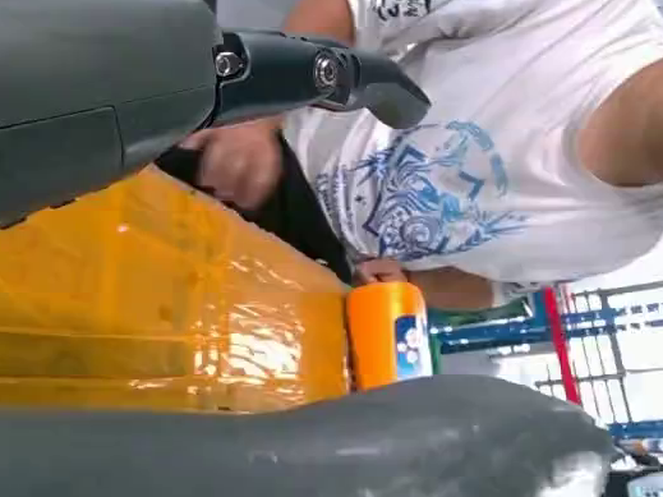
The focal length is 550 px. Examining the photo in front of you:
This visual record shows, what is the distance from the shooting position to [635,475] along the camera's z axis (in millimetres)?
3924

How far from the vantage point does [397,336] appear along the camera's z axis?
0.539 meters

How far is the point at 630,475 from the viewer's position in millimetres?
3945

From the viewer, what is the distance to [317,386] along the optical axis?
499 millimetres
